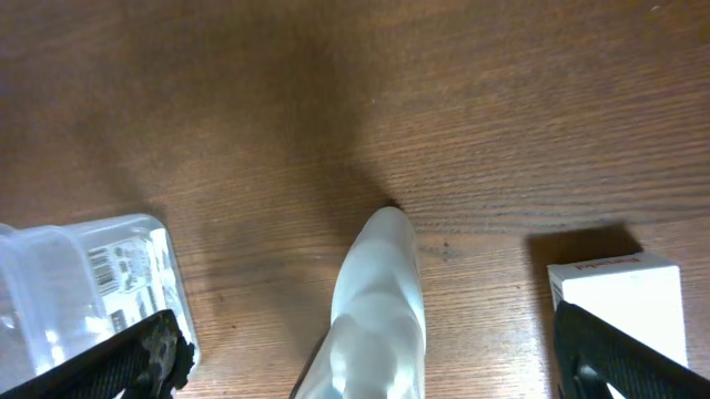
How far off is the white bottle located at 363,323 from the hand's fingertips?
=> 0.006 meters.
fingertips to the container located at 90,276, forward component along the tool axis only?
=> 0.063 meters.
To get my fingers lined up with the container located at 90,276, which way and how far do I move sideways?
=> 0.121 meters to the left.
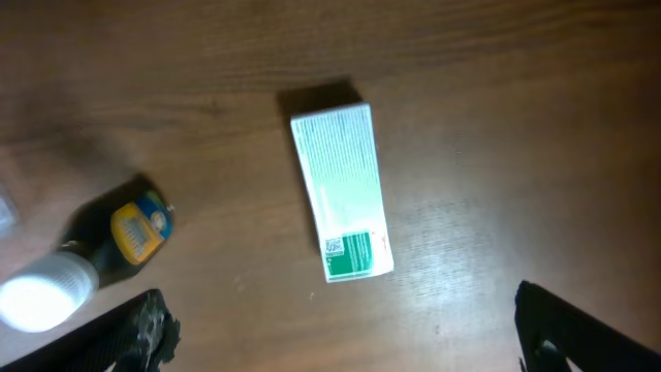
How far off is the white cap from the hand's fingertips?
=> 0.132 meters.
